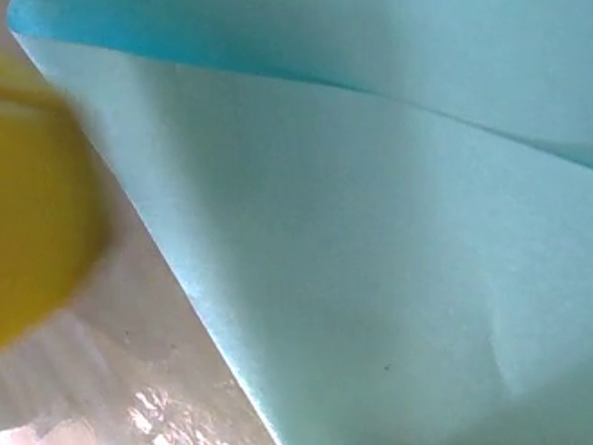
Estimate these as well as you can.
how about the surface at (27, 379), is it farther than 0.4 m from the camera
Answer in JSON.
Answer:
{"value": false}
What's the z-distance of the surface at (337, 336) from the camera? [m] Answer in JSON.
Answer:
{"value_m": 0.086}
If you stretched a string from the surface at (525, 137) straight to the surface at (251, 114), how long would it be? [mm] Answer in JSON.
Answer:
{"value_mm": 38}
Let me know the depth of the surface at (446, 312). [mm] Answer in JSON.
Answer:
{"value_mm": 72}
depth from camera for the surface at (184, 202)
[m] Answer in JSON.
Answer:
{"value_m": 0.105}
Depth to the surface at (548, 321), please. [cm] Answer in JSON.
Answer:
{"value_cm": 6.3}
